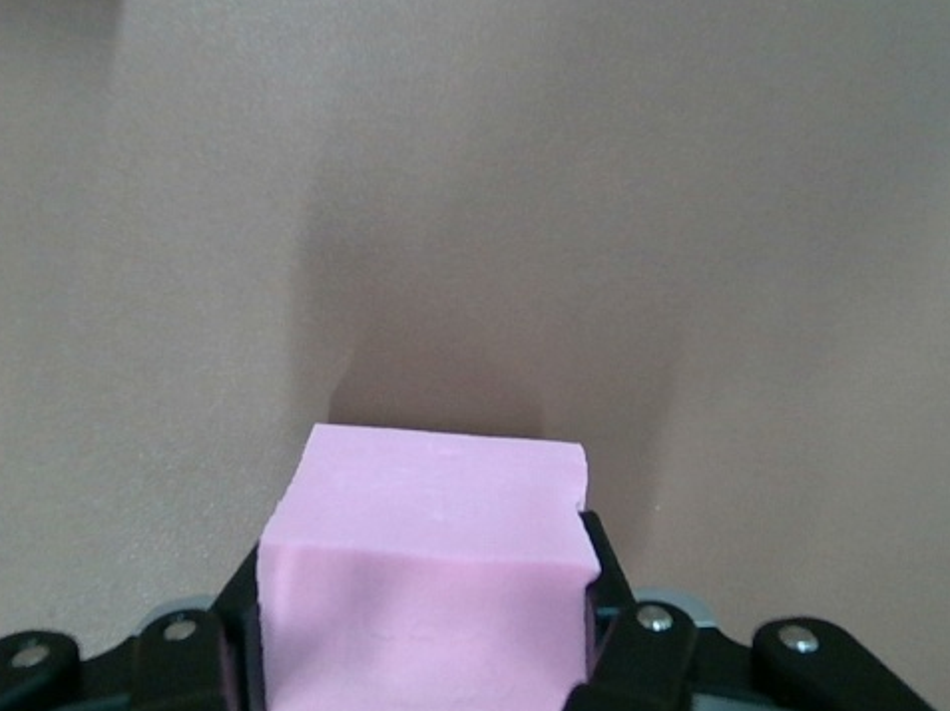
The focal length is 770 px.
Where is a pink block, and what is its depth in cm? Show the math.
Pixel: (427, 566)
Opposite edges: (259, 582), (588, 582)
Size in pixels = 588 − 259 = 329 px
Actual size ≈ 5.3 cm
Distance from the camera = focal length × actual size / size in pixels = 770 × 5.3 / 329 = 12.4 cm
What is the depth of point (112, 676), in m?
0.109
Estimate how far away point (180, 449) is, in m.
0.183
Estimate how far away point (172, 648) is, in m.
0.108
